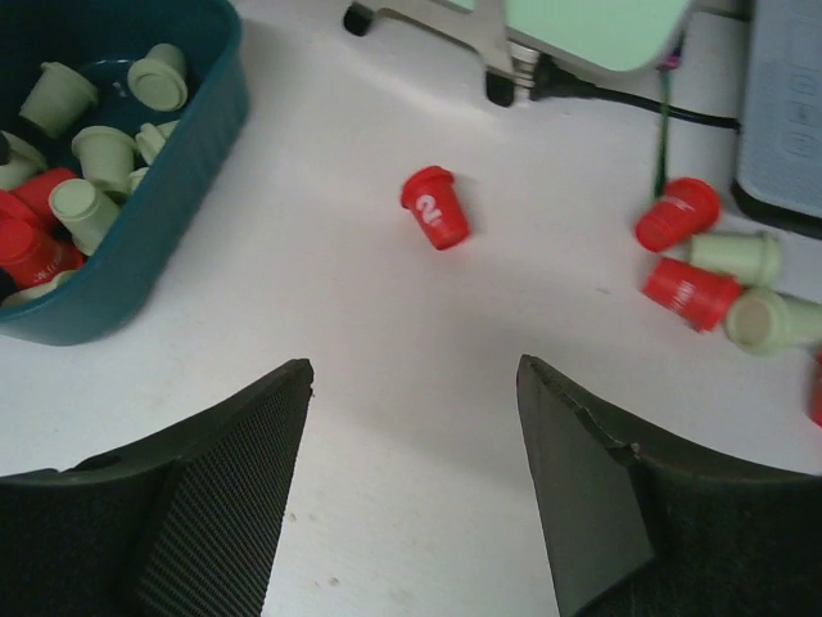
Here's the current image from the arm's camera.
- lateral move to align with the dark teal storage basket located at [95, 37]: 0.226 meters left
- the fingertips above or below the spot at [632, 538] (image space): above
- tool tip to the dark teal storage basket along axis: 0.302 meters
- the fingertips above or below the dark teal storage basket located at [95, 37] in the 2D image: below
